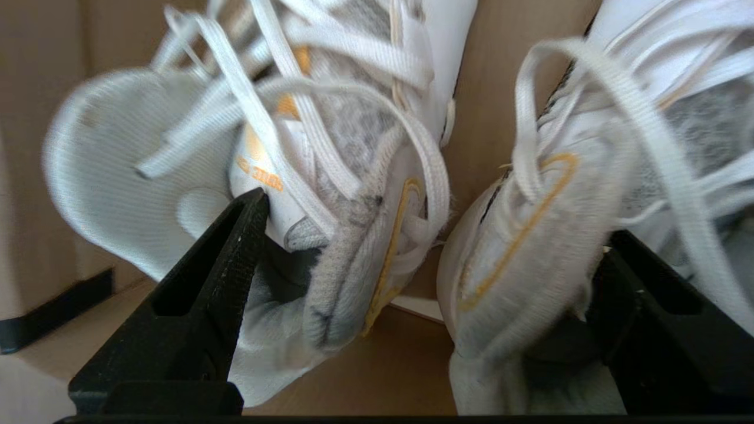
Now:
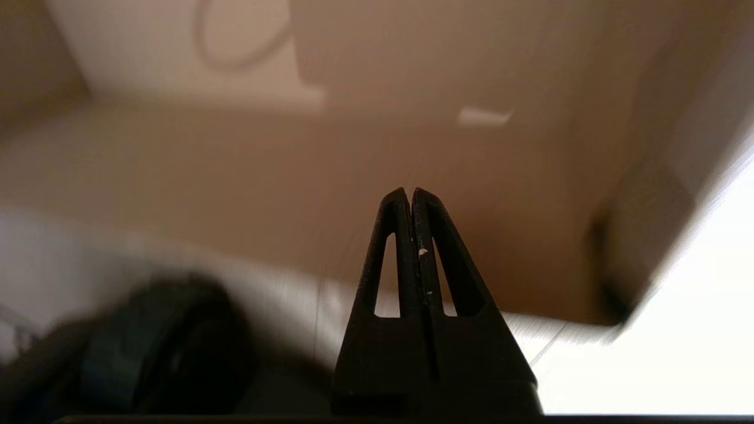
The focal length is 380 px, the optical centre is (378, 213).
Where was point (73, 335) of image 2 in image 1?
out of view
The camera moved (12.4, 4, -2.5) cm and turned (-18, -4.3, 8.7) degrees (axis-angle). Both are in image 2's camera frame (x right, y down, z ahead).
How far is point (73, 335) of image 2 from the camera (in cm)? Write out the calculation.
Same point in image 1: out of view, so can't triangulate
Depth: about 30.6 cm
